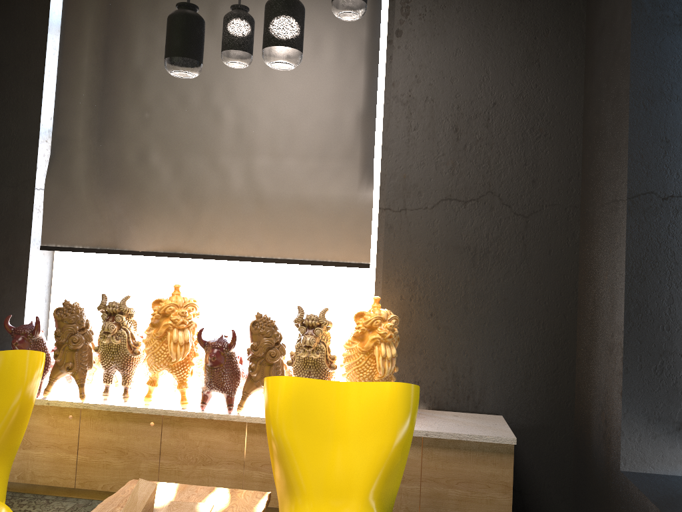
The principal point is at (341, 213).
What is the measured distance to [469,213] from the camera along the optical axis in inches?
135

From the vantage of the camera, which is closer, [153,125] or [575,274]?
[575,274]

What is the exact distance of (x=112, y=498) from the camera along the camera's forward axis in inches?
98.7

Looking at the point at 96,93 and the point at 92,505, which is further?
the point at 96,93

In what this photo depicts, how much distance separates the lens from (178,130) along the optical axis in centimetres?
384

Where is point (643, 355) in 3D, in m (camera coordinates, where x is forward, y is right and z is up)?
(2.63, 1.35, -0.63)

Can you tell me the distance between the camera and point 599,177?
306cm

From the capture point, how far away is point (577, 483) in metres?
3.18

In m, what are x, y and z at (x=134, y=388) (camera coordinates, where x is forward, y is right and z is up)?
(3.48, -1.22, -1.03)

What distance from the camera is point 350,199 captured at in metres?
3.70

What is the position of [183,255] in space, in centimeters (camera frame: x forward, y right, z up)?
(379, -101, -27)

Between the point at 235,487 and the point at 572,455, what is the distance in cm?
185

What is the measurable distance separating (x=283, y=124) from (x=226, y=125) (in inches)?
14.8

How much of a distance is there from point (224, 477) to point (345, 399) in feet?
3.58

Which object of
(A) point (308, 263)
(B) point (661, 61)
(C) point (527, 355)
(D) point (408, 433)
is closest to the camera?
(D) point (408, 433)

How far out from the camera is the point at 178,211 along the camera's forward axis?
3.79 meters

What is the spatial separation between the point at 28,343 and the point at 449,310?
231cm

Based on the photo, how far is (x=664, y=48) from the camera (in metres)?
2.71

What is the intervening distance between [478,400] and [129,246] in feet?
7.76

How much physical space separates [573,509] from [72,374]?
2.82m

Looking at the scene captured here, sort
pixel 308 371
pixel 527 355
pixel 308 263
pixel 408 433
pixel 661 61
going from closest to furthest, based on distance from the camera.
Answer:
pixel 408 433, pixel 661 61, pixel 308 371, pixel 527 355, pixel 308 263

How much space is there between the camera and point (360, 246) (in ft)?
12.1

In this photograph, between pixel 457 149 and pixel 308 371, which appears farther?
pixel 457 149
